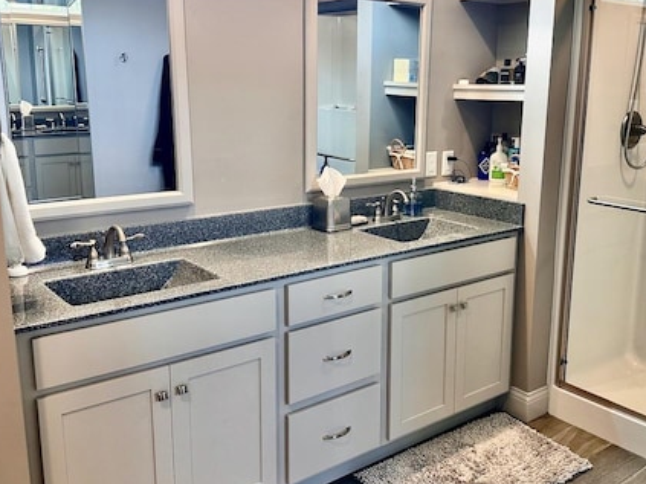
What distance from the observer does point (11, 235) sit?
2.11 meters

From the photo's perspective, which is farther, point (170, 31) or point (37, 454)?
point (170, 31)

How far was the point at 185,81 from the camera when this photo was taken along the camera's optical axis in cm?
249

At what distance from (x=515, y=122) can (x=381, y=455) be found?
1759mm

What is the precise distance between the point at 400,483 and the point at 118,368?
120 centimetres

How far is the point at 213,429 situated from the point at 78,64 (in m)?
1.29

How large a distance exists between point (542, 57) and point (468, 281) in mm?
978

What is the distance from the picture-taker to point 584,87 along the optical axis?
2806mm

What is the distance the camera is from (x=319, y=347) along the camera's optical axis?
239 centimetres

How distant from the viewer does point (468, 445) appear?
283 cm

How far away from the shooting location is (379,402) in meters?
2.61

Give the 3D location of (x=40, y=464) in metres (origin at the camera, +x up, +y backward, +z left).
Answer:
(-0.60, -1.89, 0.76)

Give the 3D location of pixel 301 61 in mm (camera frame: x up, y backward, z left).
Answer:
(737, -2765, 85)

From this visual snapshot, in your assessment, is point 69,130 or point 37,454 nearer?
point 37,454

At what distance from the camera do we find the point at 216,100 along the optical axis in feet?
8.51

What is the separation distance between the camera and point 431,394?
9.08 feet

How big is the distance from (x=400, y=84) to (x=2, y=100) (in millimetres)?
1668

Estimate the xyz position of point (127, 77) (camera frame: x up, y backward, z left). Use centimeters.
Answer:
(58, -241, 68)

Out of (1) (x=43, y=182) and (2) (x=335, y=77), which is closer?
(1) (x=43, y=182)

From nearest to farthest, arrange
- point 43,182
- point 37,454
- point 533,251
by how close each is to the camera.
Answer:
1. point 37,454
2. point 43,182
3. point 533,251

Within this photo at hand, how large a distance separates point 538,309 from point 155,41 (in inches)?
75.9

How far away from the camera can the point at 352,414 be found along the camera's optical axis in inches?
99.7

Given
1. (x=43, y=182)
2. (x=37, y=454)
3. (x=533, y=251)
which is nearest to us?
(x=37, y=454)
